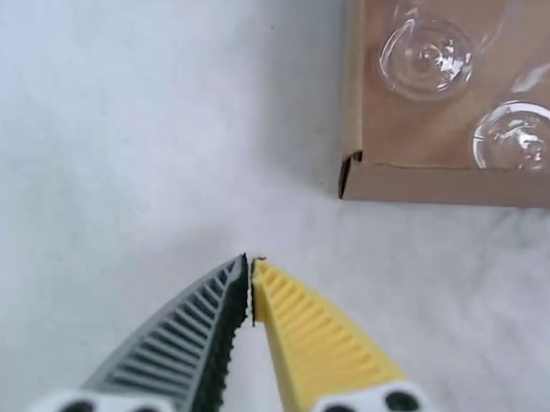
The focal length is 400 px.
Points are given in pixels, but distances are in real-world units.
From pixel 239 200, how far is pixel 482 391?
0.116 m

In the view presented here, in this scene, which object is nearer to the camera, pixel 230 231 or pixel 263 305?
pixel 263 305

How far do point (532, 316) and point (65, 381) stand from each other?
7.21 inches

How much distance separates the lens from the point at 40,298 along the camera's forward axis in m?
0.173

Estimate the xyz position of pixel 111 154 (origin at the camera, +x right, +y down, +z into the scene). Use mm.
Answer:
(-75, -24, 185)

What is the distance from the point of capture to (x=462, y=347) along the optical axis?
0.145 meters

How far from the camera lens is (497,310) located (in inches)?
5.80

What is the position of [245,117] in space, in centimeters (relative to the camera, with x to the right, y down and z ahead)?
(-1.3, -4.0, 17.9)

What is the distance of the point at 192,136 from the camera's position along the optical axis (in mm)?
181

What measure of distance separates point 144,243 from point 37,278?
0.165 ft

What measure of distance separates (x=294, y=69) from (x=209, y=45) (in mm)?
44

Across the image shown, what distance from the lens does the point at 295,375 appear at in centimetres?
8.8

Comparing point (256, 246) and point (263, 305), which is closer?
point (263, 305)

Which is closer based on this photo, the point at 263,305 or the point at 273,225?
the point at 263,305

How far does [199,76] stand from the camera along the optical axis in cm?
18.7

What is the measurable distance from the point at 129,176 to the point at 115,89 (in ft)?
0.150

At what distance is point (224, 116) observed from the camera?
7.11 inches

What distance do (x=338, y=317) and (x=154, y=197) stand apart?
10.5 cm

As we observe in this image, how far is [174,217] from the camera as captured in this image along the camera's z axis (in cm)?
17.3

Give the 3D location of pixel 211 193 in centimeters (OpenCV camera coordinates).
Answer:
(-2.7, -0.6, 17.3)

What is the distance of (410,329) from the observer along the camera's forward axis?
5.89 inches
